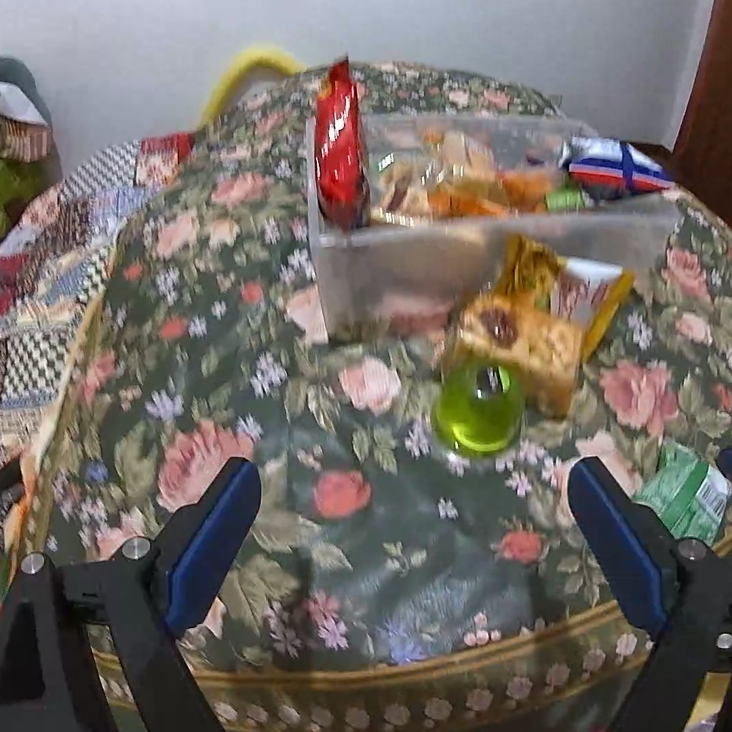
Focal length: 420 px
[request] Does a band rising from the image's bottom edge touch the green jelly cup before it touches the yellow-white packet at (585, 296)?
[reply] yes
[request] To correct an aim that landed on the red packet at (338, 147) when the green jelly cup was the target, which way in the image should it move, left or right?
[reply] right
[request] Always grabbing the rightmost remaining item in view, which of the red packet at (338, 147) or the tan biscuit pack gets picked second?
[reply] the red packet
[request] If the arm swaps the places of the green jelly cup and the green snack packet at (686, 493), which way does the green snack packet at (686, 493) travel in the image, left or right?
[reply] left
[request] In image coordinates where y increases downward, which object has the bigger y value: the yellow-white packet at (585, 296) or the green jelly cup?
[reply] the green jelly cup
